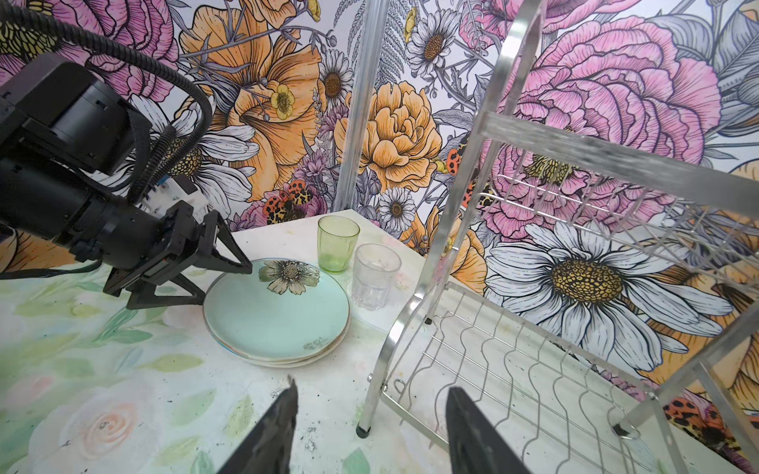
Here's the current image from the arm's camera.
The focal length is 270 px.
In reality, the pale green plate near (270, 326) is 7.9 inches wide.
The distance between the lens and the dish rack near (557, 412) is 15.7 inches.
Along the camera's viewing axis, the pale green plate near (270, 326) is 14.8 inches out.
